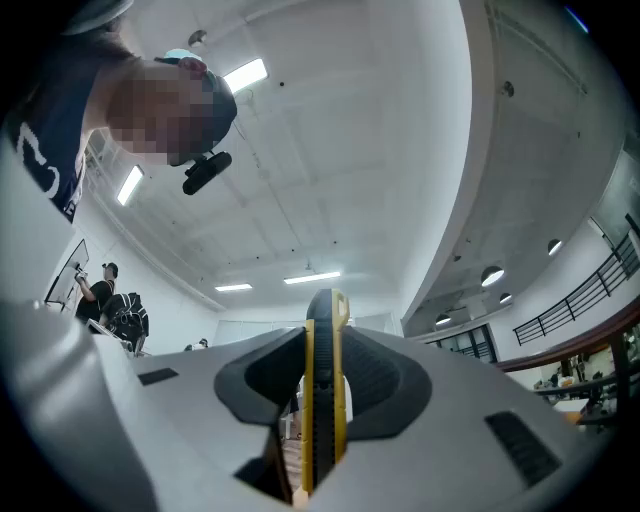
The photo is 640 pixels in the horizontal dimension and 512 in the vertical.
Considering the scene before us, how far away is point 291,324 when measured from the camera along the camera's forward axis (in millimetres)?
3849

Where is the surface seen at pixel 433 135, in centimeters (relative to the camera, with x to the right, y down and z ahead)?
(98.2, -104.2, 93.4)

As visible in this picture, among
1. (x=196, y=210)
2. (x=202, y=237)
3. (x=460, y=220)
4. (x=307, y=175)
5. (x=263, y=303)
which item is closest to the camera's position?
(x=460, y=220)

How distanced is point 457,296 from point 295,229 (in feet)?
21.904

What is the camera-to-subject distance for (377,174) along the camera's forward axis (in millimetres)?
2438

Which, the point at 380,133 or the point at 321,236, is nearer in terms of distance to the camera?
the point at 380,133

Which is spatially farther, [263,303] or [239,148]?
[263,303]

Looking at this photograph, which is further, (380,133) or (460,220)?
(380,133)

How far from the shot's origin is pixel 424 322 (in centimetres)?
496.4

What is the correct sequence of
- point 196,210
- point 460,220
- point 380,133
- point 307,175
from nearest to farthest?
1. point 460,220
2. point 380,133
3. point 307,175
4. point 196,210

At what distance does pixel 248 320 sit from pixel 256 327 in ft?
1.428

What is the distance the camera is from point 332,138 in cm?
204.4

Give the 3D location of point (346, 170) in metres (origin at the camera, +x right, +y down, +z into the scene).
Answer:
(0.439, -1.467, 2.428)

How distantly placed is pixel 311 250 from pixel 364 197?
1.831 meters

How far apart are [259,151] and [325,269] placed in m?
3.270

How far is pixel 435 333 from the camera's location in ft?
15.184

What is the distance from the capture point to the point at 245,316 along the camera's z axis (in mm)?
4380

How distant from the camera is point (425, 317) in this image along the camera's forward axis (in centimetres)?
504.9

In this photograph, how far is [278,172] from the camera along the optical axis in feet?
8.094

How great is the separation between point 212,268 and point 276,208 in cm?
360.6

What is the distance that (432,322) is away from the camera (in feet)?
15.884

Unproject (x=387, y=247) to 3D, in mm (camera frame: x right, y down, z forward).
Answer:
(1686, -174, 3673)

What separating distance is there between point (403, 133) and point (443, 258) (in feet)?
5.271
